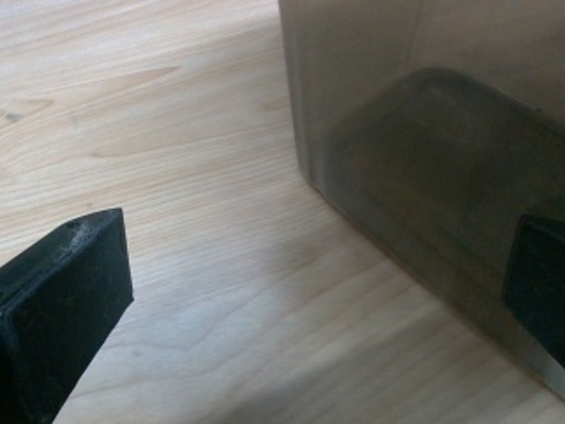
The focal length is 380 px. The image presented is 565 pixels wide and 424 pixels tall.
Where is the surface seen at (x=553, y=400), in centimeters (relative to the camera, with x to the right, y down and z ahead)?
(9.2, 6.4, 13.0)

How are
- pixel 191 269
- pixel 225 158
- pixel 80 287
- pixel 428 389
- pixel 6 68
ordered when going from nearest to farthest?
pixel 80 287
pixel 428 389
pixel 191 269
pixel 225 158
pixel 6 68

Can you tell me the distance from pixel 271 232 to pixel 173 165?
6.1cm

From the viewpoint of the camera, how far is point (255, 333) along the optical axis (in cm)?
14.3

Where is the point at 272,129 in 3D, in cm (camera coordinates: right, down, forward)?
(-0.5, -4.3, 20.0)

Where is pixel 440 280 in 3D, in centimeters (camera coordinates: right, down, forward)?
(5.8, 2.5, 14.0)

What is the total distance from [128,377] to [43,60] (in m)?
0.20

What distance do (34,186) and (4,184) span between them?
0.01 metres

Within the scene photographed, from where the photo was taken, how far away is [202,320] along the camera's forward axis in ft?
0.48

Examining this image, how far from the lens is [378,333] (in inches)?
5.63

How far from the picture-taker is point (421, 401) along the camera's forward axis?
130mm

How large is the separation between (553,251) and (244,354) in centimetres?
10.3

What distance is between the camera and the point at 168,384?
0.13m

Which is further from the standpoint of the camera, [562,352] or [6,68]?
[6,68]

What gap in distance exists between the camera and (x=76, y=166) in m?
0.19

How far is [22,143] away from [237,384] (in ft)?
0.54

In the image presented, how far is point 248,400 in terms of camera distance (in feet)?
0.43

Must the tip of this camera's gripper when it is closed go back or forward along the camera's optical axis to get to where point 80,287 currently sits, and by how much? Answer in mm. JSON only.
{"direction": "back", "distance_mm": 47}

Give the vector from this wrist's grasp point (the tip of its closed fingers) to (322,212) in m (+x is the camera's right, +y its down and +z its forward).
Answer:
(0.009, -0.007, 0.058)

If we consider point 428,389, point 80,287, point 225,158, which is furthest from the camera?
point 225,158

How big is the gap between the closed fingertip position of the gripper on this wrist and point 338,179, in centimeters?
4.7

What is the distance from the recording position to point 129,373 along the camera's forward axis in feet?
0.44

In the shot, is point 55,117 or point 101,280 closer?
point 101,280

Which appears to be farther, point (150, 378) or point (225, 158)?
point (225, 158)

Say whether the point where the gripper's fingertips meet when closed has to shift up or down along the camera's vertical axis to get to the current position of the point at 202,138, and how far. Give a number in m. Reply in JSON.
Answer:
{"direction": "up", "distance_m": 0.045}

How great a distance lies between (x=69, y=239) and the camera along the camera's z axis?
6.9cm

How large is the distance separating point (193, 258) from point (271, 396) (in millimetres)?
62
